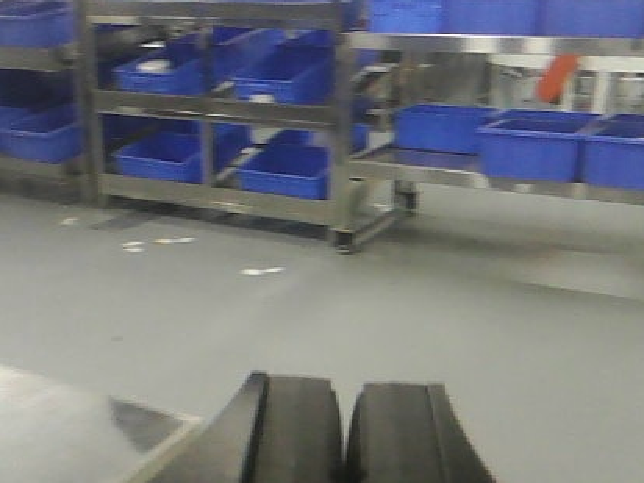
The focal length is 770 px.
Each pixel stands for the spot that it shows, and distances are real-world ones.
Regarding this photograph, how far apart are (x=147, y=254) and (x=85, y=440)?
250.1 cm

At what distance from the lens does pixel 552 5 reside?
2.379m

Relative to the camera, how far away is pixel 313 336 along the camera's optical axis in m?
2.292

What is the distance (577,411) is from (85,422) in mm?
1610

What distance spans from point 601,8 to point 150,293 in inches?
66.09

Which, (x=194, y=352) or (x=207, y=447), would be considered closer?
(x=207, y=447)

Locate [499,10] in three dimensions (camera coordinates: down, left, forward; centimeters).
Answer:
(-73.0, -55.9, 244.3)

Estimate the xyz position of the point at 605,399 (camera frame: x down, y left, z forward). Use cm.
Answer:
(40.1, -72.0, 195.6)

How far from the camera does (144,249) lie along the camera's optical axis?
9.821 feet

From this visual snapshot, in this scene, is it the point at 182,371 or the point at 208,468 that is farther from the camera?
the point at 182,371

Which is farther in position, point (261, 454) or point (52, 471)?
point (52, 471)

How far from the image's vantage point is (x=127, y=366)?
2155mm

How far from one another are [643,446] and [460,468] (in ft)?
6.154

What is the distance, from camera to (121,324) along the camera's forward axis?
2.410 meters

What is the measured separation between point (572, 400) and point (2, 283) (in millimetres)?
1924

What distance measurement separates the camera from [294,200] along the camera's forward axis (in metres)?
3.049

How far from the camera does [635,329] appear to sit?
2.313 metres

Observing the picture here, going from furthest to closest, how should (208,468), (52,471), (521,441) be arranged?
1. (521,441)
2. (52,471)
3. (208,468)

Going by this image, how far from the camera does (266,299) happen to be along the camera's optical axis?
2552 millimetres

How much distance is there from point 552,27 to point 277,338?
1275 millimetres

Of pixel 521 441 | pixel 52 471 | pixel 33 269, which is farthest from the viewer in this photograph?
pixel 33 269

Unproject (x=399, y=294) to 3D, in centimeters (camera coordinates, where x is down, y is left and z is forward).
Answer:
(17.8, -25.8, 256.6)

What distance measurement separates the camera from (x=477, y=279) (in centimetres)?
269.1
